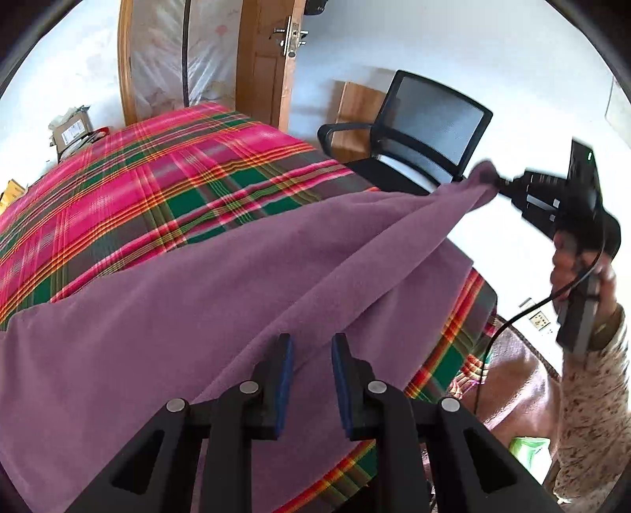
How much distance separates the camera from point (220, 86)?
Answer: That's 1253 millimetres.
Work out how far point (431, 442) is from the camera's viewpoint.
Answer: Somewhere near 60 millimetres.
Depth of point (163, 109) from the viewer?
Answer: Approximately 1099 millimetres.
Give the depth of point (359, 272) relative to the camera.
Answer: 152 millimetres, roughly.
